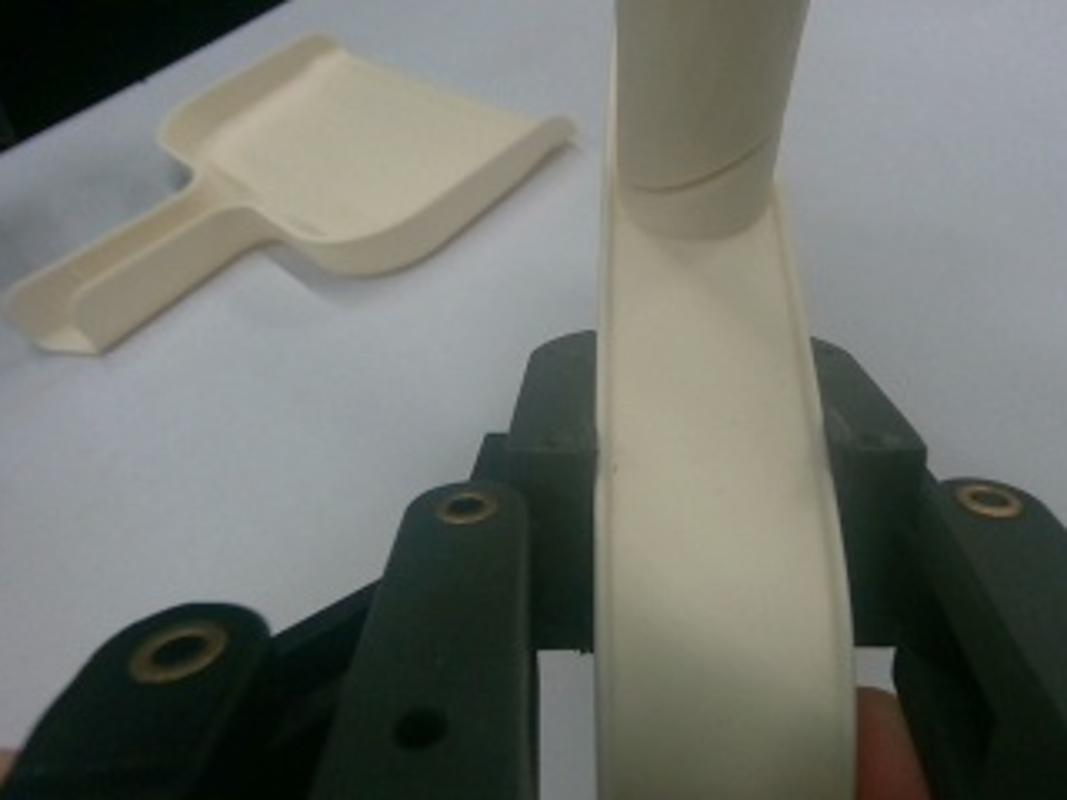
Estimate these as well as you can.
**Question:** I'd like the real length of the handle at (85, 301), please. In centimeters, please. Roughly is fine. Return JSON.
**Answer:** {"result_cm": 9}

